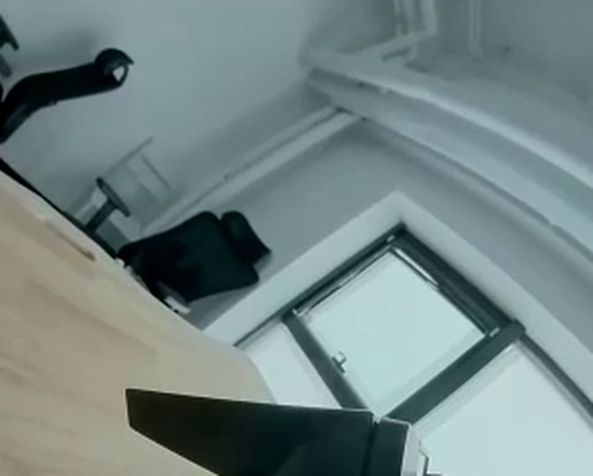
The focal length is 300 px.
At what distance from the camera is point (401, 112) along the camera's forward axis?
63.86 inches

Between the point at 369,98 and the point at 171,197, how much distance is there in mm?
1410

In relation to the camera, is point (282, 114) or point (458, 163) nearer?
point (458, 163)

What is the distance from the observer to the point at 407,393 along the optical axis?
1240 mm

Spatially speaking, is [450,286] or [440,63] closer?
[450,286]

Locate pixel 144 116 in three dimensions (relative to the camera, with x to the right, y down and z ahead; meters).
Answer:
(-0.908, -0.769, 1.838)

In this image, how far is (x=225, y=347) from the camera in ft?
2.661

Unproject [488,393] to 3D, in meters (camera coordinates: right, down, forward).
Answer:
(0.889, 0.669, 1.112)

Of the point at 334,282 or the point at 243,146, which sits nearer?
the point at 334,282

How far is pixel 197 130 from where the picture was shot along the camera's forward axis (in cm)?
205.3

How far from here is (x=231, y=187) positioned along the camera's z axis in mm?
1897

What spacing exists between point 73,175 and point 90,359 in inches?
74.91

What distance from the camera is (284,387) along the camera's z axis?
1.459 meters

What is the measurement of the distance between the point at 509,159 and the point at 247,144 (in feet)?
5.517

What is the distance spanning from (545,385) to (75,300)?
1680 millimetres

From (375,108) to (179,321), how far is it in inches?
63.20

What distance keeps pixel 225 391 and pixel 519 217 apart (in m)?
1.463

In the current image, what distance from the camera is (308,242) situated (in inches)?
65.14

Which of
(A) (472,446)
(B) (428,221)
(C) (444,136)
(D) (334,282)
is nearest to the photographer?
(A) (472,446)

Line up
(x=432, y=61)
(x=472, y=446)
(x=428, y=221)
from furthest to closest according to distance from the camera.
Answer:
1. (x=432, y=61)
2. (x=428, y=221)
3. (x=472, y=446)

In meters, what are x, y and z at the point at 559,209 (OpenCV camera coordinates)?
(0.974, -0.172, 0.959)

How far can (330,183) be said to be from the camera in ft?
6.257

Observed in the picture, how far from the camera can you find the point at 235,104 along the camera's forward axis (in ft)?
6.864
